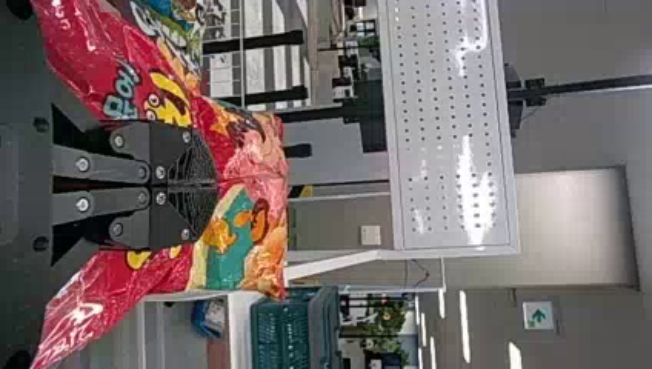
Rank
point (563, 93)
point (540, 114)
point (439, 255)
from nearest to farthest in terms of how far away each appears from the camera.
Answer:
point (439, 255) < point (563, 93) < point (540, 114)

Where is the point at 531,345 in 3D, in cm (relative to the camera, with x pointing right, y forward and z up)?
(164.5, 271.7, -133.3)

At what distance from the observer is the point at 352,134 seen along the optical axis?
2.201m

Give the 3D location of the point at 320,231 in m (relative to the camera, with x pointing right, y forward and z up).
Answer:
(-0.069, 2.204, -0.318)

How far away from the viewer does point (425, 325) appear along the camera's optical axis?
289.9 centimetres

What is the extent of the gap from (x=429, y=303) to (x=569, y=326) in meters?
1.054

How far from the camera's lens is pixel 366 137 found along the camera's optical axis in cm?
154.0

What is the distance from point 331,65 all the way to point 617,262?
20.290 ft

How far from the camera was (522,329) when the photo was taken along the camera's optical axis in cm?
274.7

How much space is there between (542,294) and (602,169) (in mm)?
1285

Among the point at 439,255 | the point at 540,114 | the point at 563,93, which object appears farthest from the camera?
the point at 540,114

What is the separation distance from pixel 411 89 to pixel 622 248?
2116 millimetres

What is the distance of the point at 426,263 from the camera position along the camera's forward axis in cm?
206.3

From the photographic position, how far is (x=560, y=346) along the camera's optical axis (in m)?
2.676

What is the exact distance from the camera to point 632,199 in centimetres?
189.2

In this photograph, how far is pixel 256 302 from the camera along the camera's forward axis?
3.680ft

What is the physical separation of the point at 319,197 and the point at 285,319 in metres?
0.979

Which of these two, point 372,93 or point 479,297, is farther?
point 479,297

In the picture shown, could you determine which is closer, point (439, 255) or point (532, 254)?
point (439, 255)

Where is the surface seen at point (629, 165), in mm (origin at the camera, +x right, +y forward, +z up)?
(1726, 1913, 103)

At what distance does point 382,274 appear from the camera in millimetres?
2101

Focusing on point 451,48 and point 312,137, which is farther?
point 312,137

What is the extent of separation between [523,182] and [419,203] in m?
1.813
